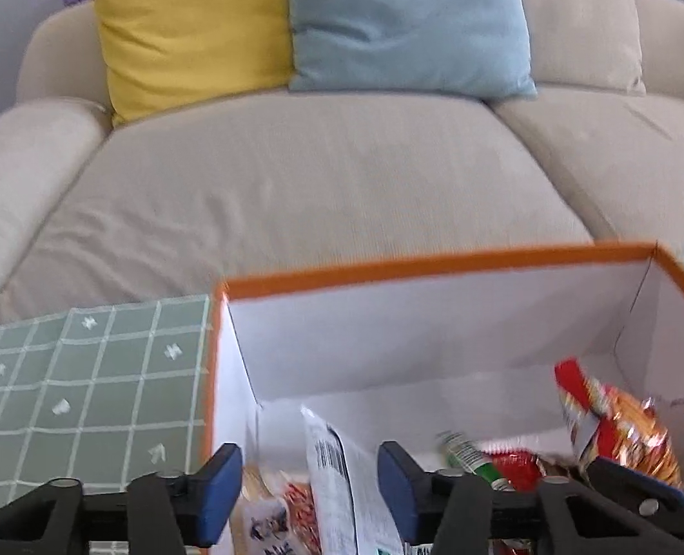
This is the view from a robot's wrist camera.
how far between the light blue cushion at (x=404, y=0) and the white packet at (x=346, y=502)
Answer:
78.3 cm
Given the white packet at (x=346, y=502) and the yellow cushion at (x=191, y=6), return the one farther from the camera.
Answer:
The yellow cushion
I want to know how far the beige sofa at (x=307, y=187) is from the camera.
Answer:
54.6 cm
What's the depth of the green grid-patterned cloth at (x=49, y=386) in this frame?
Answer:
34.3 cm
